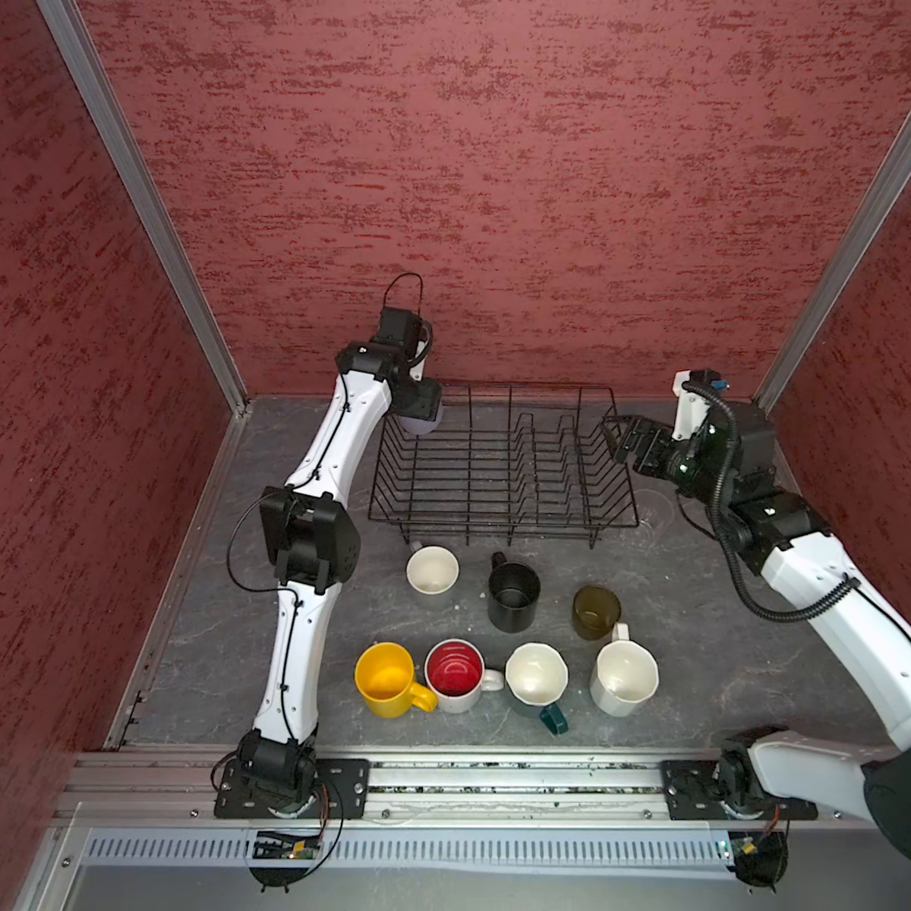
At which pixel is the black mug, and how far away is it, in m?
(513, 588), 0.913 m
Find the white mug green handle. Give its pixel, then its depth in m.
(537, 673), 0.825 m
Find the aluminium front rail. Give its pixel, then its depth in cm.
(407, 785), 76.5 cm
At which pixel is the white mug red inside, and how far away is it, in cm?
(456, 671), 85.6 cm
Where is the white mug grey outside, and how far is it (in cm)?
(430, 568), 90.9 cm
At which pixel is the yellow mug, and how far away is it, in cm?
(385, 673), 84.0 cm
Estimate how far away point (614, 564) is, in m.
0.99
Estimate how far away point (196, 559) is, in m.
1.00
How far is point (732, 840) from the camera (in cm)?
73.1
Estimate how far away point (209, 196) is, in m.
0.92
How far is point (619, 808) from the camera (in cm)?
74.5
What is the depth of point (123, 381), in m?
0.87
